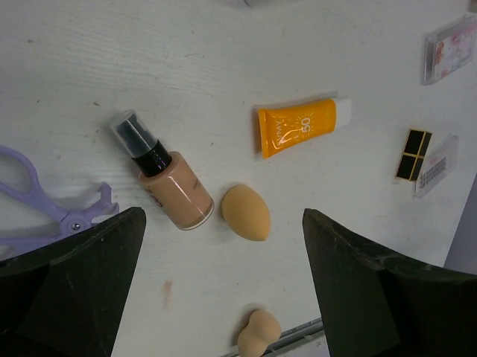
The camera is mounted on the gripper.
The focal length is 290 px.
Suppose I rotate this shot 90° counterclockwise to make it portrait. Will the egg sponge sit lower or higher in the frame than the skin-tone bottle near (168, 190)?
higher
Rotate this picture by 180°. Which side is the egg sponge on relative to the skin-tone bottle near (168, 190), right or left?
left
